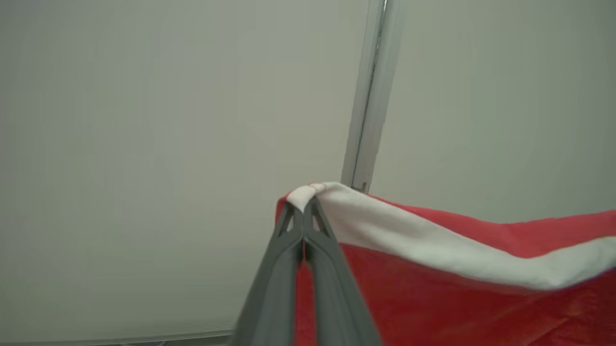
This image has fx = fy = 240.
Which is farther from the spot the photo was taken from, point (107, 236) or point (50, 145)?
Answer:
point (107, 236)
Compared with point (542, 39), is point (108, 47) closer to the camera? (Y/N)
Answer:
Y
What's the as-the-crow-flies distance from point (542, 39) to the plain pale wall at (145, 144) in cm? Number only.
Answer:
87.7
Say how far point (492, 175) is from point (107, 236). Measure in cm. Number only.
Answer:
88.2
At what distance from the camera does the plain pale wall at (145, 144) appear in cm? Number only.
Answer:
40.7
Please tell me the depth of point (492, 175) as seen from the camera. Measure in cm. Number only.
Answer:
59.5
Judge whether point (317, 19) lies more than 55 cm away from the camera. (Y/N)
Answer:
N
At what distance from the camera does point (475, 99) appear in cm? Number only.
Answer:
51.7
